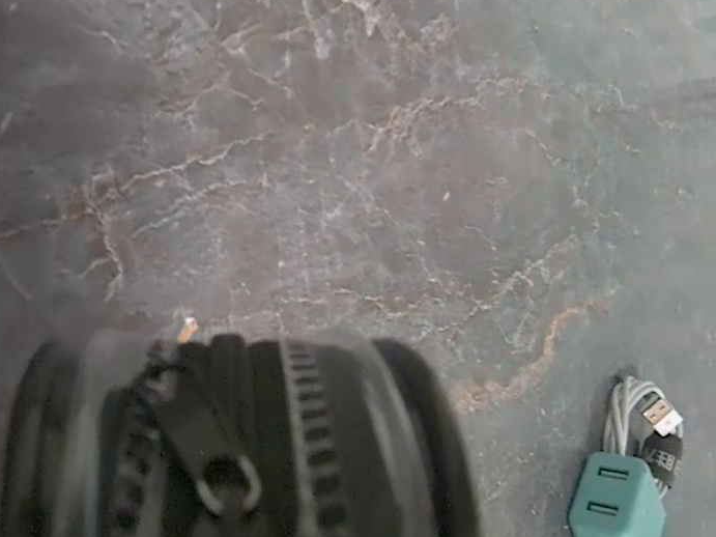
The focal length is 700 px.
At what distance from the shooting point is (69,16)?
12.6 cm

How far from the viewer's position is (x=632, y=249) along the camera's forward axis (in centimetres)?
40.8

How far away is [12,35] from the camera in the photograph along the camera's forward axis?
4.60 inches

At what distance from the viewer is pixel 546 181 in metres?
0.314

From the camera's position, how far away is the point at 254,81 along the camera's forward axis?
0.169 m

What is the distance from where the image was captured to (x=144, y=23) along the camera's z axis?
0.141 m

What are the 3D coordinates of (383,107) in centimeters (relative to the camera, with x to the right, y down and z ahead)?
(0.6, -4.6, 21.4)

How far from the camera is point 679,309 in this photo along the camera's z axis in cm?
48.4

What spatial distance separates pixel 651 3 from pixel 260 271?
358 millimetres

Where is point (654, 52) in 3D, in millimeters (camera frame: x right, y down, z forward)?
(166, -118, 444)

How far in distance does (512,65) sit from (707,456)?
36.9 cm

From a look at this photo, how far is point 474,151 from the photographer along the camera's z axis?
0.859 ft

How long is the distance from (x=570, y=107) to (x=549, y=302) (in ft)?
0.278

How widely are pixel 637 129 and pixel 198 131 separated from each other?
323 mm

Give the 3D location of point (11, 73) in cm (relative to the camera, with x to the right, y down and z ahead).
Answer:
(-6.3, -3.4, 11.7)

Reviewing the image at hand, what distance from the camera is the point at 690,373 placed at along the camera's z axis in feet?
1.662

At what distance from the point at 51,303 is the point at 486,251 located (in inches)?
7.04
